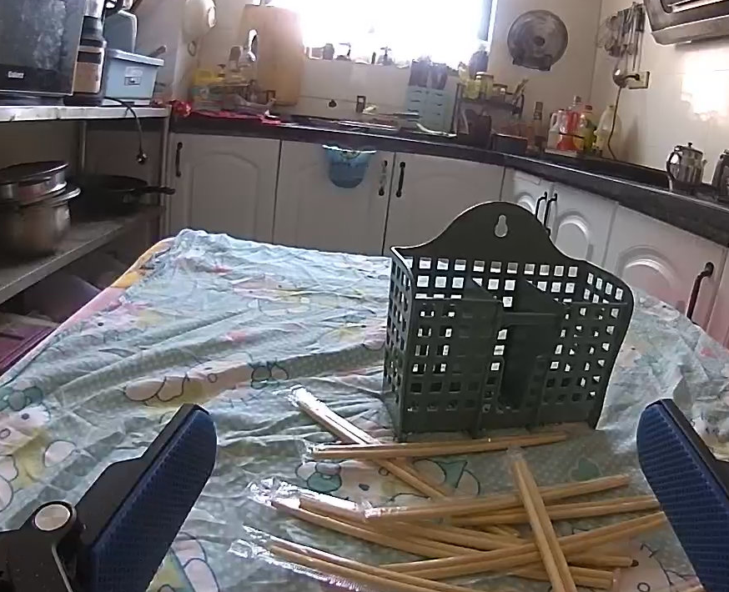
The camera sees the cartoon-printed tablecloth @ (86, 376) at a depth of 36.9 centimeters.
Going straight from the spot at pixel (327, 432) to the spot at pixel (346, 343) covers 14.4 centimeters.
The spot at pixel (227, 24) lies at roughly 206.3 centimeters from the camera.
